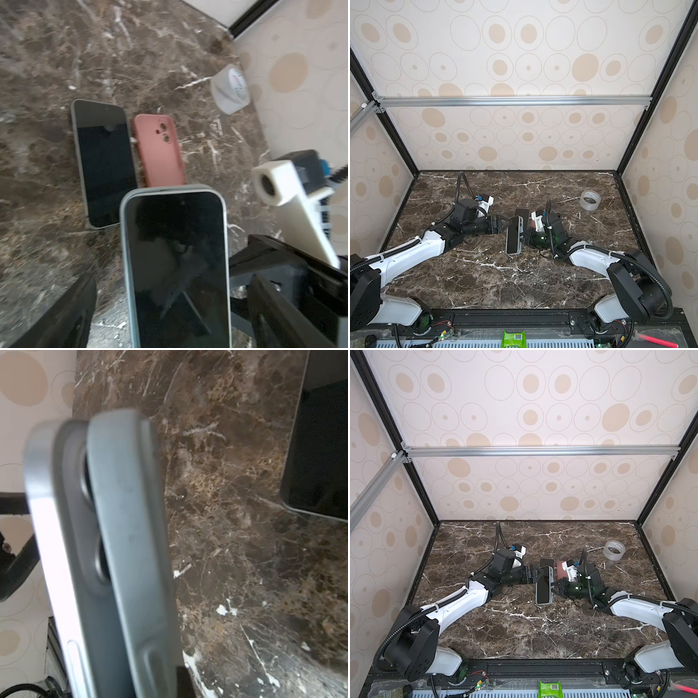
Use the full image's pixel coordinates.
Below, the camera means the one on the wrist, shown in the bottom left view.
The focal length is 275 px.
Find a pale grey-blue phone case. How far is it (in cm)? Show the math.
Position in the image: (136, 545)
Edge pixels: (112, 586), (172, 578)
Size in pixels = √((172 − 112)² + (586 − 578)²) = 61 px
Physical size ≈ 1.3 cm
Distance from the camera = focal length × physical size / size in pixels = 275 × 1.3 / 61 = 5.9 cm
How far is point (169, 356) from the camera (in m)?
0.296
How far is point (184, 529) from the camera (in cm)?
26.0
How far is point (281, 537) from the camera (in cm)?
17.8
